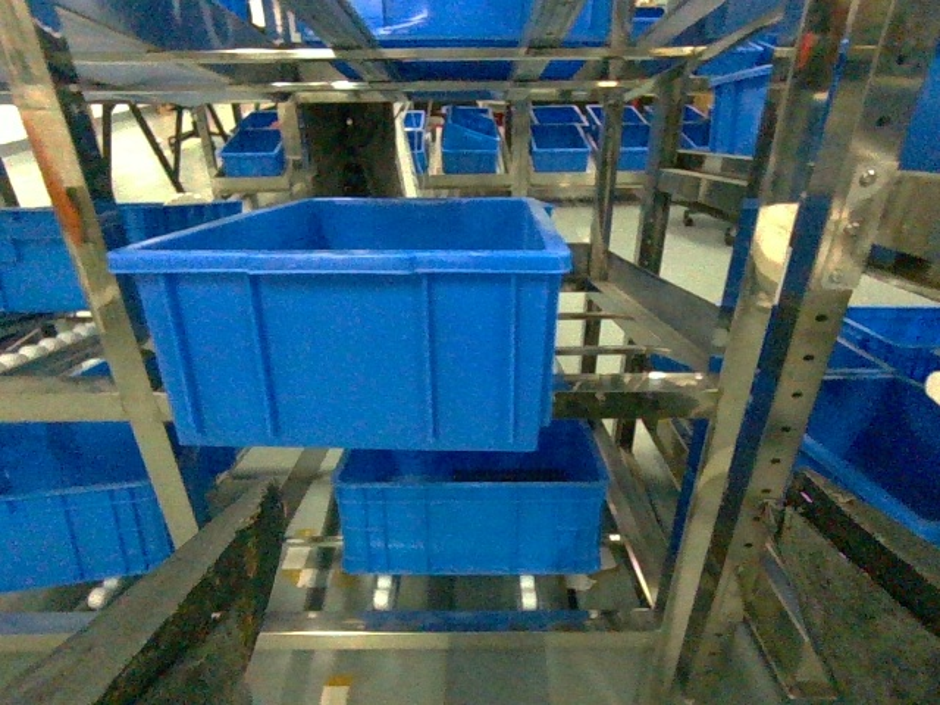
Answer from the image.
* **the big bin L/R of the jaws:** left
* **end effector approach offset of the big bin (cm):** 33.6
